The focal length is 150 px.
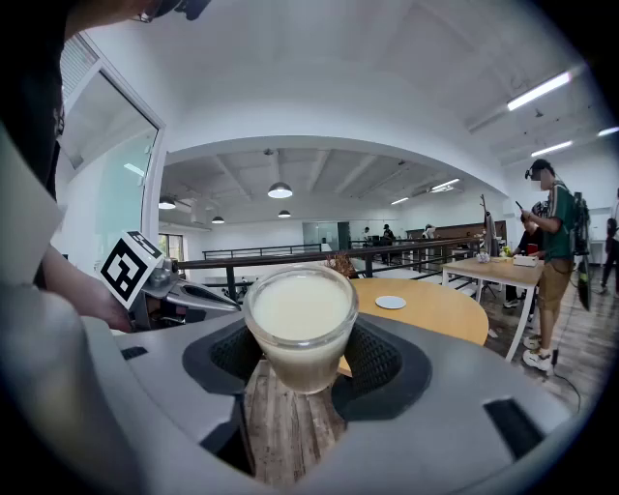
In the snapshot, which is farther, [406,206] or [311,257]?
[406,206]

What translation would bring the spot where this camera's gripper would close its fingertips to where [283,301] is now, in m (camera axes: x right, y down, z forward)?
(-0.005, -0.024, -0.036)

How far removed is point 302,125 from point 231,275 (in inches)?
63.15

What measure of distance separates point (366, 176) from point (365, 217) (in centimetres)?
191.8

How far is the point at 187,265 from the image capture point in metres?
1.138

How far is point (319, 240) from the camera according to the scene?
20.148 feet

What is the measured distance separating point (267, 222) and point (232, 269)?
495.3cm

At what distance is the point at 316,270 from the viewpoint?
0.083m

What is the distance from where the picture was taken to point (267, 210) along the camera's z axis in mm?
5930

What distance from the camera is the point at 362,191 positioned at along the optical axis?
6.168 meters

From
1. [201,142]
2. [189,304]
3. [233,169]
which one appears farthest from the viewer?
[233,169]

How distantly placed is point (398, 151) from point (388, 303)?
1.799m

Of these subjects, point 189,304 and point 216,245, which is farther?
point 216,245

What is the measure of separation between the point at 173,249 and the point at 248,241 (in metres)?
3.271

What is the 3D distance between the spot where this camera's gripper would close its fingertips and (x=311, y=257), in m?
1.114

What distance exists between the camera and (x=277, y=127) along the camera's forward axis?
1.197 m

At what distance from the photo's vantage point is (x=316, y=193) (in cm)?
613.1

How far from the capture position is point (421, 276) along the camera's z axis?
1.473m

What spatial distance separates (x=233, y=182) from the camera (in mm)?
4489

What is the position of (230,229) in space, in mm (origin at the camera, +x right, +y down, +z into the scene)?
(-3238, -587, 5768)

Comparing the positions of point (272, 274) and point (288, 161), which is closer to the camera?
point (272, 274)

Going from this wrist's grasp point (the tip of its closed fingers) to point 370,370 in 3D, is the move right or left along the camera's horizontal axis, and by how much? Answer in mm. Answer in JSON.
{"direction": "right", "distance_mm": 41}

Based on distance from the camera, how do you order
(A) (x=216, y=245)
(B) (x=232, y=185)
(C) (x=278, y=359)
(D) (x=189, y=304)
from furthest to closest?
(A) (x=216, y=245), (B) (x=232, y=185), (D) (x=189, y=304), (C) (x=278, y=359)

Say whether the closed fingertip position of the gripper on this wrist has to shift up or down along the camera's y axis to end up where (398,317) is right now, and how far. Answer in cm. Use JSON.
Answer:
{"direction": "down", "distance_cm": 25.5}

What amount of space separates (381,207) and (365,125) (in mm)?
5869

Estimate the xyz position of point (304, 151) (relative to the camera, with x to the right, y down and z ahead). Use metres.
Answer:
(-0.080, -2.514, 3.597)

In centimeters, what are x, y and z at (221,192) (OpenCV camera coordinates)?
(-336.7, -198.2, 507.5)
